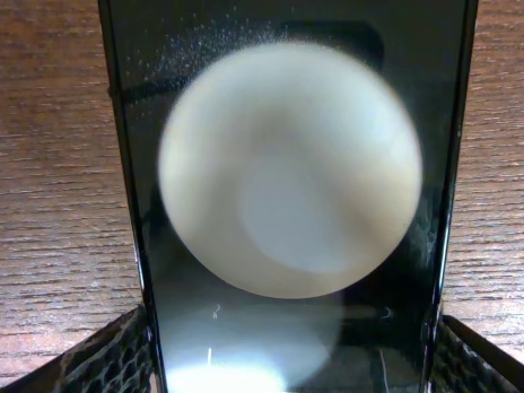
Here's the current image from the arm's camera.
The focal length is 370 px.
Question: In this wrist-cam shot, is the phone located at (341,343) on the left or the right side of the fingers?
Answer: right

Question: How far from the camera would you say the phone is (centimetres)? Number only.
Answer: 9.3

